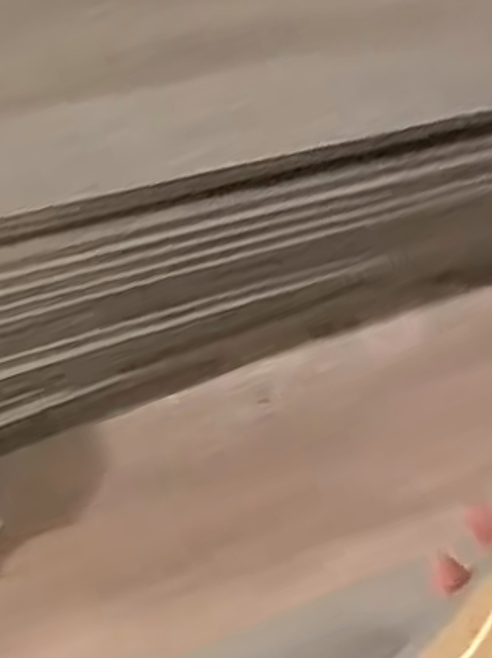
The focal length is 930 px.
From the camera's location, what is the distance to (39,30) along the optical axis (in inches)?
27.50

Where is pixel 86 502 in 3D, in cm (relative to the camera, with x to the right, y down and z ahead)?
(-12.1, 13.2, 68.8)

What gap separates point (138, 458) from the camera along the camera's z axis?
2.324ft

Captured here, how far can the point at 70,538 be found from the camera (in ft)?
2.21

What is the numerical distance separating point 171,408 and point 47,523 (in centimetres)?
13.2

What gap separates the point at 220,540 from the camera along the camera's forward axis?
682 mm

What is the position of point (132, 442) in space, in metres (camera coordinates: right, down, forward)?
(-0.089, 0.090, 0.716)

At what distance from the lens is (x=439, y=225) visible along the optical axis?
77.5 centimetres

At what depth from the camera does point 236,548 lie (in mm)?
679

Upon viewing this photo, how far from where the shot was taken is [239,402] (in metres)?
0.73

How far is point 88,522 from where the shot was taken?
0.68 meters

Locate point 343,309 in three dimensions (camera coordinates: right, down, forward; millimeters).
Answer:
(79, -13, 764)

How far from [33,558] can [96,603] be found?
0.188ft

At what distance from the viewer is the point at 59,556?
0.66 m
